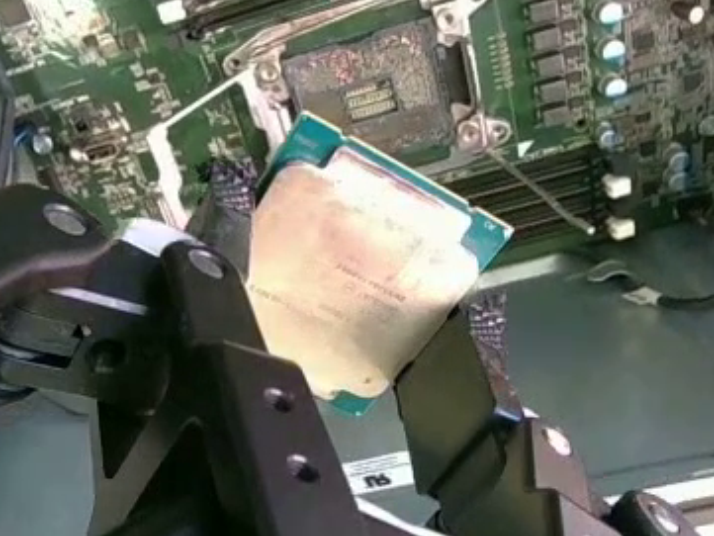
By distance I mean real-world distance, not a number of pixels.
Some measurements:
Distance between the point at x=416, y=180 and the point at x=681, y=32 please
Around 21.6 centimetres, point to point.
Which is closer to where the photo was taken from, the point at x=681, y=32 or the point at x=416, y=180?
The point at x=416, y=180, it seems.
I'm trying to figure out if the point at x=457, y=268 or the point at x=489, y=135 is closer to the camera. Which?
The point at x=457, y=268, I think.
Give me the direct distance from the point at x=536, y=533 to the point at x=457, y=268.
Close to 6.0 centimetres.
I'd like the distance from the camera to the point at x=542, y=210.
That's 34.7 centimetres.
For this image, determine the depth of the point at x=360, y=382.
Looks like 15.8 centimetres.
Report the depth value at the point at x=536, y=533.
Estimated at 9.5 centimetres.
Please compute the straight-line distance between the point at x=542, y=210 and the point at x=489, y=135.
I'd say 4.3 centimetres.
